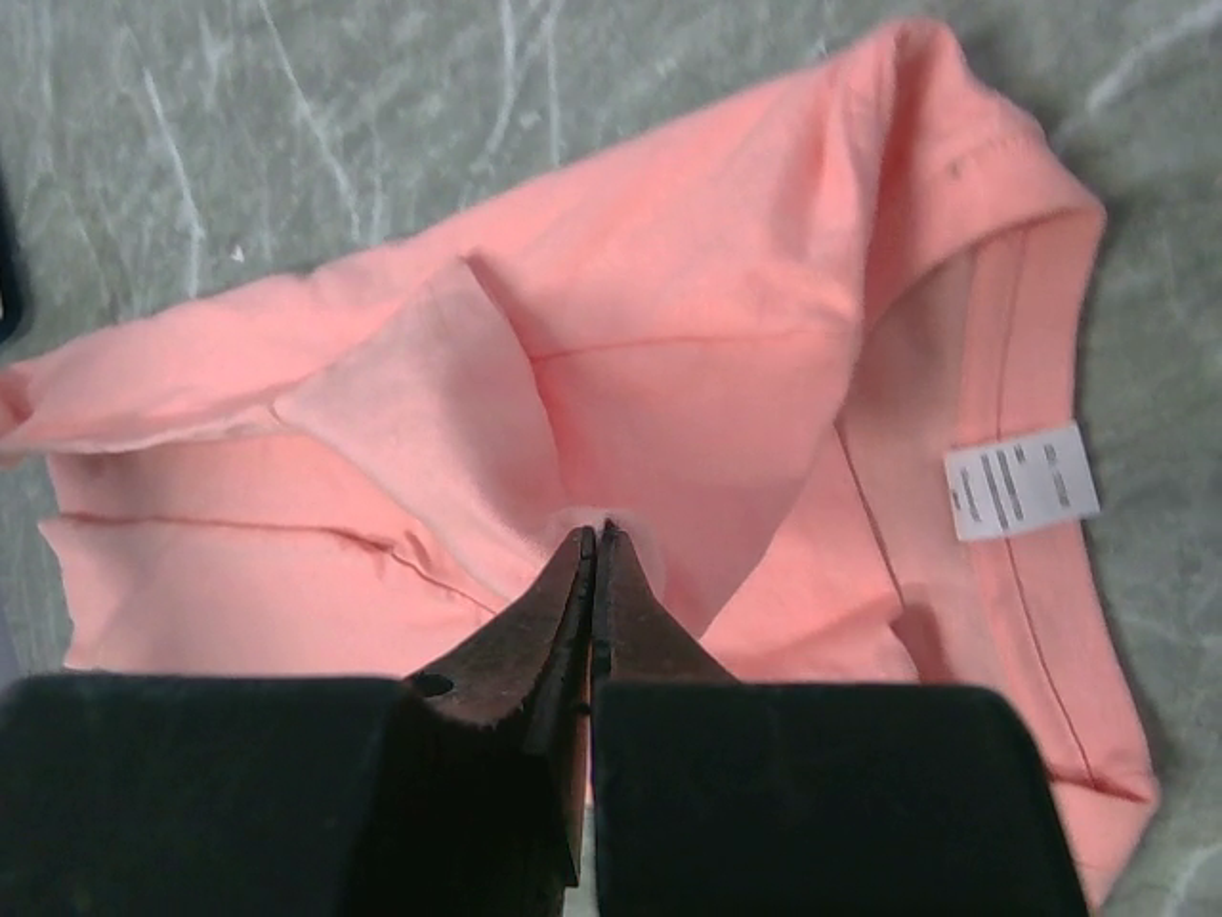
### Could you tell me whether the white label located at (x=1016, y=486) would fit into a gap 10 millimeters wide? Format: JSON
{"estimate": false}

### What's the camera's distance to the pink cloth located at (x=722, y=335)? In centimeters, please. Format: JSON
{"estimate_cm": 23.0}

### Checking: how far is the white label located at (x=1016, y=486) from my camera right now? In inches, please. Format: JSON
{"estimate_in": 7.9}

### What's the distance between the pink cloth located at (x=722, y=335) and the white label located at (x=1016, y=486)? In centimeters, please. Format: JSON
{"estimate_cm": 9.3}

